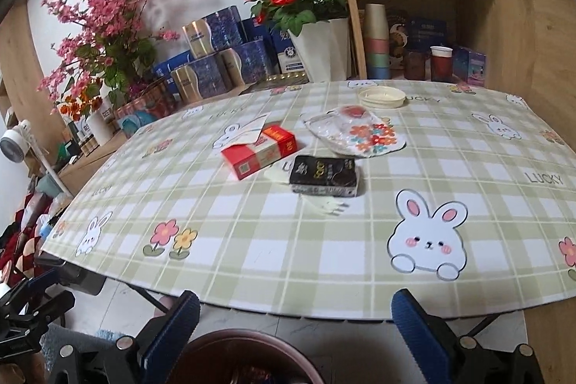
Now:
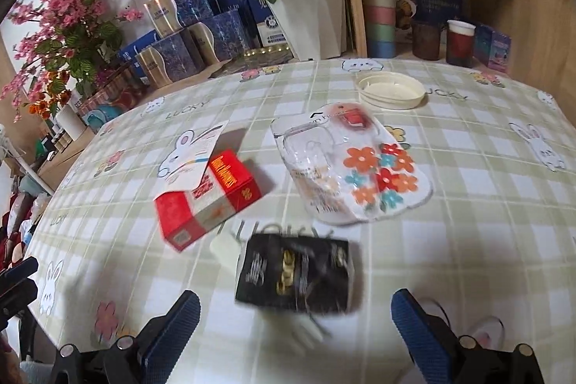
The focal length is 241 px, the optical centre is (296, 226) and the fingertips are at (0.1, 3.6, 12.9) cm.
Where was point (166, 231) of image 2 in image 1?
[234, 161]
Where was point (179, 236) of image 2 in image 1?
[243, 166]
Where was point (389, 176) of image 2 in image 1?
[378, 138]
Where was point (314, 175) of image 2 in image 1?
[331, 138]
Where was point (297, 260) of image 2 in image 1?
[325, 165]
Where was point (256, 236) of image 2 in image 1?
[299, 156]
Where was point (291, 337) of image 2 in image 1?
[321, 208]
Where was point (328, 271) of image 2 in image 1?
[344, 169]
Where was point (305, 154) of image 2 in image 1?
[325, 129]
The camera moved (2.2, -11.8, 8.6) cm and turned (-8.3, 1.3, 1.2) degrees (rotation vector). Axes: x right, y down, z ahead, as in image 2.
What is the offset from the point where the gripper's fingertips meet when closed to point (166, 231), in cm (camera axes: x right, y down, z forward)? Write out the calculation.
In image 1: (234, 161)
Lens distortion: large, but it has little effect on this depth
Without the rotation = (234, 161) rotated by (8.3, -1.3, -1.2) degrees = (223, 123)
Shift in y = 123 - 231 = -108 px
Pixels from centre = 123 - 226 = -103 px
Depth = (focal length * move down - pixels from centre * move ahead) / shift = (241 * (-11.8) - (-103) * 8.6) / (-108) = (-2843.8 - (-885.8)) / (-108) = -1958 / (-108) = 18.1 cm
Right of the camera: about -11.0 cm
Down from the camera: about 0.5 cm
From the fingertips = (right, down, depth) - fingertips = (-11.0, 0.5, 18.1) - (0.1, 3.6, 12.9) = (-11.1, -3.1, 5.2) cm
Between the fingers? no
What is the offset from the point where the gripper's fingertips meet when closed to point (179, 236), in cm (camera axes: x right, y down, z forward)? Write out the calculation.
In image 1: (243, 166)
Lens distortion: small
Without the rotation = (243, 166) rotated by (8.3, -1.3, -1.2) degrees = (233, 128)
Shift in y = 128 - 236 = -108 px
Pixels from centre = 128 - 226 = -98 px
Depth = (focal length * move down - pixels from centre * move ahead) / shift = (241 * (-11.8) - (-98) * 8.6) / (-108) = (-2843.8 - (-842.8)) / (-108) = -2001 / (-108) = 18.5 cm
Right of the camera: about -9.9 cm
Down from the camera: about 0.8 cm
From the fingertips = (right, down, depth) - fingertips = (-9.9, 0.8, 18.5) - (0.1, 3.6, 12.9) = (-10.0, -2.8, 5.6) cm
Between the fingers? no
